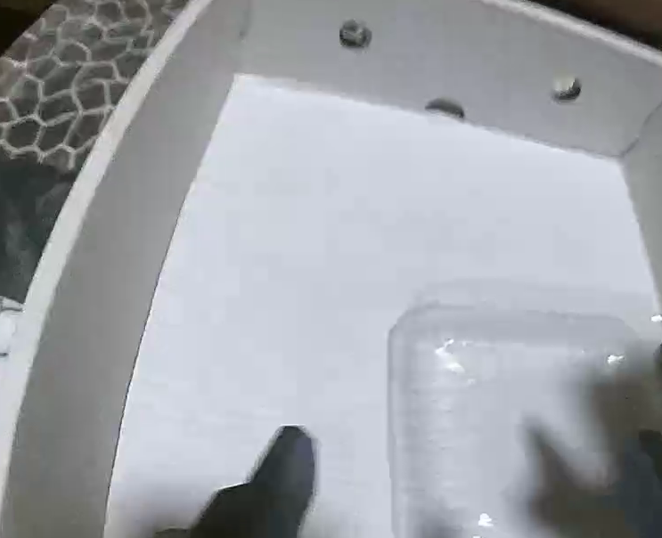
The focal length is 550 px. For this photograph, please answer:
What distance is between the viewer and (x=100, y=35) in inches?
15.53

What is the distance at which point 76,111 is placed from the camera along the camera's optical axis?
343 mm

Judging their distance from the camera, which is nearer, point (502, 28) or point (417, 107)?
point (502, 28)

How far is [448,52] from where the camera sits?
1.088ft

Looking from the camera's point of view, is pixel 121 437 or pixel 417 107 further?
pixel 417 107

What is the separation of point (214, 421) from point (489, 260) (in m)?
0.177

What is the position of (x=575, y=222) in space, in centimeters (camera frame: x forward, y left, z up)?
(33.6, -16.0, 3.2)

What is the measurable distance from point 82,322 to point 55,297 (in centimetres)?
2.7

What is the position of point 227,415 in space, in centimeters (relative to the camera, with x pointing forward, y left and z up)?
(23.6, 4.8, -6.4)

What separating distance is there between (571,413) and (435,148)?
192 millimetres

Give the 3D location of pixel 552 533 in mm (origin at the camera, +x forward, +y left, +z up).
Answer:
(220, -98, -125)

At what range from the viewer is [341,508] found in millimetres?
219

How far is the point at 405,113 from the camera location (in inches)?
14.55

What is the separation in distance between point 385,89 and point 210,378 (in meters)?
0.225

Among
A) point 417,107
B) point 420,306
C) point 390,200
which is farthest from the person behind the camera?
point 417,107

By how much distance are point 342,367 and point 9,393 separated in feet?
0.524

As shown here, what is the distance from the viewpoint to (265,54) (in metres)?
0.349

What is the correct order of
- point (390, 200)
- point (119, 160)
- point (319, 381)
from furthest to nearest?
point (390, 200) → point (319, 381) → point (119, 160)

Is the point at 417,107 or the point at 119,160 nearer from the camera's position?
the point at 119,160

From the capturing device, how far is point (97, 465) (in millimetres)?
197

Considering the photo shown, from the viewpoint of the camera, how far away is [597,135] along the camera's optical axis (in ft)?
1.186

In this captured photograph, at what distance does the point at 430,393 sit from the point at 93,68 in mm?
334

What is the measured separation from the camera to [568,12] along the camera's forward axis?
0.870 meters
